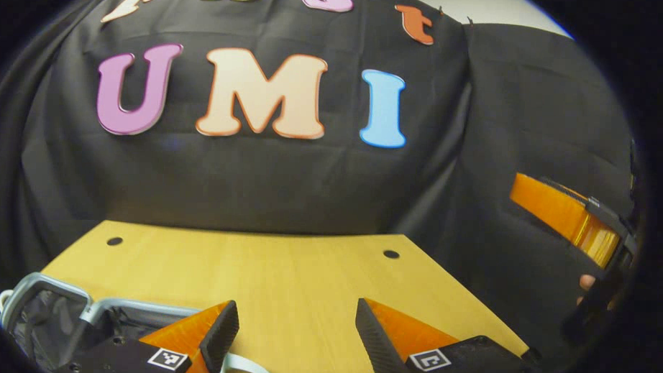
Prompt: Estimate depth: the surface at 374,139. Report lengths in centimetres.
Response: 68.1

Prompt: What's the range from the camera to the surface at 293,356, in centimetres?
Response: 25.2

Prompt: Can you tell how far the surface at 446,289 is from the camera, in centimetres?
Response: 47.1

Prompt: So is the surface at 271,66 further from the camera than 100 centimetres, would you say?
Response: No

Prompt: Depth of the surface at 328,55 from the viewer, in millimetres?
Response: 571

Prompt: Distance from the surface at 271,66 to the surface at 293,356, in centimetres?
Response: 72.6

